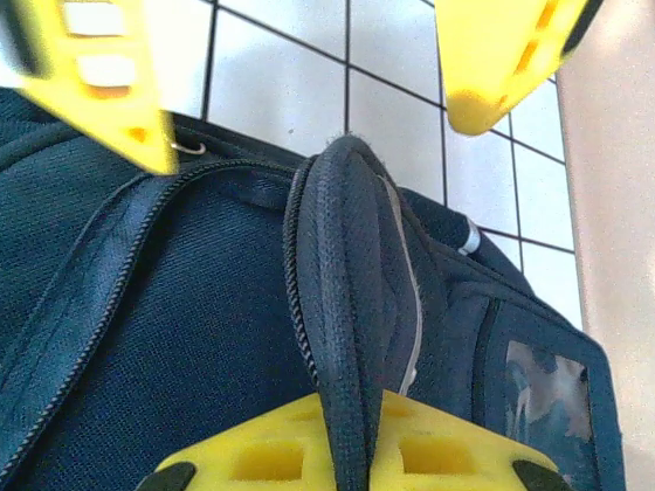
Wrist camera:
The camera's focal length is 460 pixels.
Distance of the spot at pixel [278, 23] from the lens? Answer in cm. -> 30.5 centimetres
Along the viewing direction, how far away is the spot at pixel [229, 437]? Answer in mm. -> 71 millimetres
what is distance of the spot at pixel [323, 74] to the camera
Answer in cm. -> 32.0 centimetres
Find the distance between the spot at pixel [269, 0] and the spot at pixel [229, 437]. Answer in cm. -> 30.3 centimetres
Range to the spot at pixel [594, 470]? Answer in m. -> 0.271 metres
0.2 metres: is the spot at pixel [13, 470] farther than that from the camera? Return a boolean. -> false
